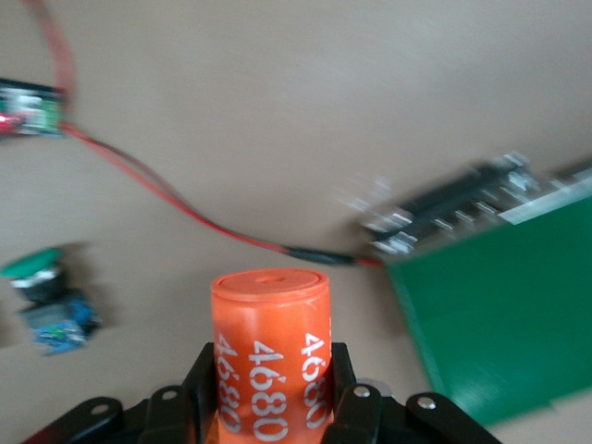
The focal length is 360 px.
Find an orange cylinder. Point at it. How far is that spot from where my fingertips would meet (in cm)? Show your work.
Where the fingertips would meet: pixel (276, 361), depth ~ 16.4 cm
Orange cylinder: pixel (270, 314), depth ~ 12.1 cm
Forward = object depth - fingertip depth = 12.1 - 16.4 = -4.3 cm
Right of the fingertips ~ 0.1 cm
Down from the fingertips ~ -3.3 cm
Straight-line distance = sqrt(forward**2 + right**2 + down**2) = sqrt((-4.3)**2 + 0.1**2 + (-3.3)**2) = 5.4 cm
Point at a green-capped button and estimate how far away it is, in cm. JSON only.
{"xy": [28, 265], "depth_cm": 25.9}
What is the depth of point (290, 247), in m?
0.295
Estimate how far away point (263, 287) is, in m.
0.132
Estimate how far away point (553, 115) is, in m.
0.279
